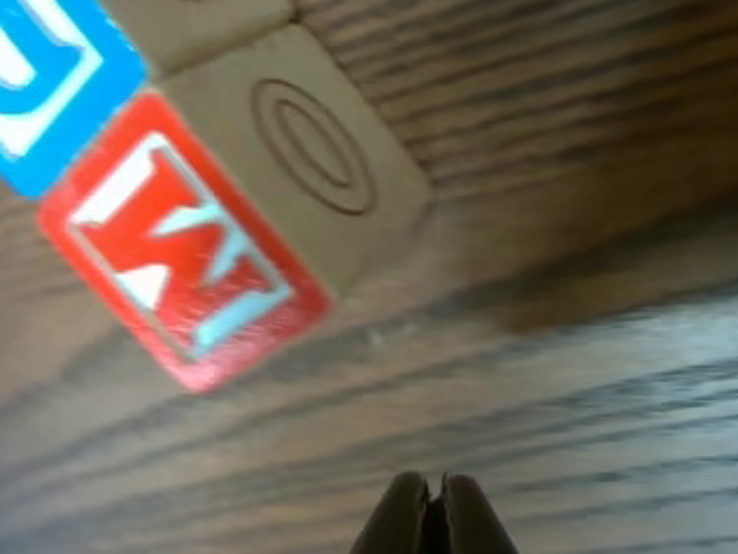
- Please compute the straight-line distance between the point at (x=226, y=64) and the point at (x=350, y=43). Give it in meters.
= 0.020
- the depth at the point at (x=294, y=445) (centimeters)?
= 14.5
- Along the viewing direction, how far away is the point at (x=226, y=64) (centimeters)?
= 8.6
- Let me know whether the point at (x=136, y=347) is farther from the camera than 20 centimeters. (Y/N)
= N.
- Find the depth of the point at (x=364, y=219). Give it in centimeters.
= 9.0
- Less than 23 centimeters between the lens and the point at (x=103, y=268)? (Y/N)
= Y.
